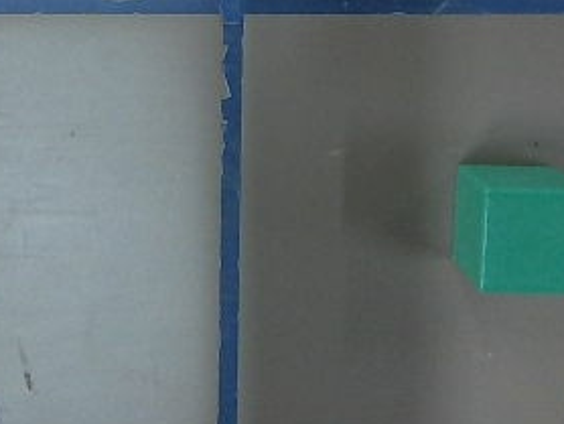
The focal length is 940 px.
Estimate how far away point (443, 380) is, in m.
0.502
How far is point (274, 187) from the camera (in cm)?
47.6
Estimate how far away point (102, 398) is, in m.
0.490
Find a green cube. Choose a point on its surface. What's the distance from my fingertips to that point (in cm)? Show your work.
Where the fingertips would meet: pixel (277, 418), depth ~ 16.0 cm
Green cube: pixel (520, 214), depth ~ 43.3 cm
Ahead = object depth - fingertip depth = 43.3 - 16.0 = 27.3 cm
Right of the fingertips ~ 13.3 cm
Down from the fingertips ~ 0.4 cm
Straight-line distance = sqrt(ahead**2 + right**2 + down**2) = sqrt(27.3**2 + 13.3**2 + 0.4**2) = 30.4 cm
